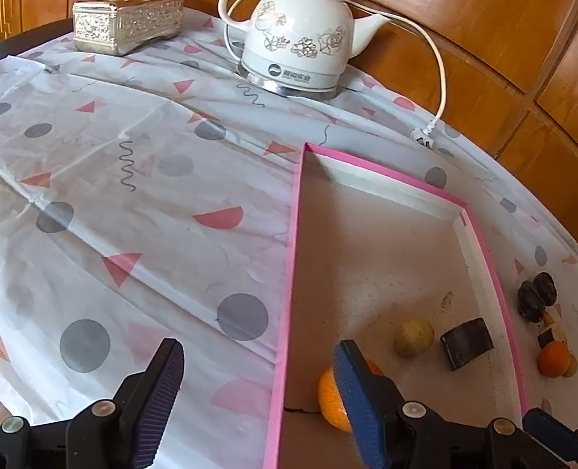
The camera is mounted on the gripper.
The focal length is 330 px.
How distant is the tissue box at pixel (128,20) from the orange at pixel (331,401)?
Answer:
approx. 53.4 cm
Give the depth of the tissue box at pixel (128,20) relative to the camera.
Answer:
approx. 36.8 cm
Estimate the distance between the camera and the orange at pixel (331,401).
Answer:
approx. 13.9 cm
Quick check: how far is point (100,1) from point (272,330)?
Answer:
approx. 51.2 cm
Say the depth of point (85,378).
Answer:
approx. 13.2 cm
